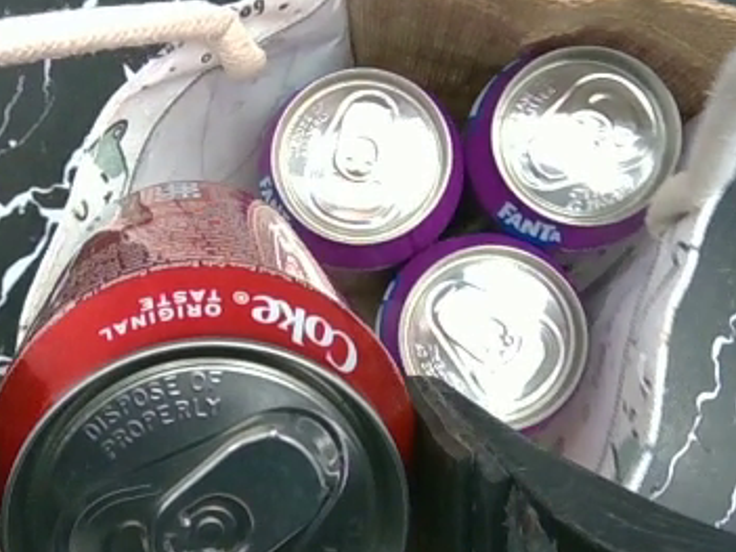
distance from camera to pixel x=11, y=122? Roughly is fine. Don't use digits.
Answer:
Thirty-seven centimetres
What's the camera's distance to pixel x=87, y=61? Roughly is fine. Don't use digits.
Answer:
Thirty-seven centimetres
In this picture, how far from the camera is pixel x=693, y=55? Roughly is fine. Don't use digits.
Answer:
Twenty-four centimetres
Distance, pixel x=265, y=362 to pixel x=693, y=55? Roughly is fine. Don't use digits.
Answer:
Eighteen centimetres
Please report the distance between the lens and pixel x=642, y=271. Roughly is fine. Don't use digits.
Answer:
Twenty-four centimetres
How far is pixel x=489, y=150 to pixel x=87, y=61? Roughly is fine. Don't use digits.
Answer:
Twenty-one centimetres
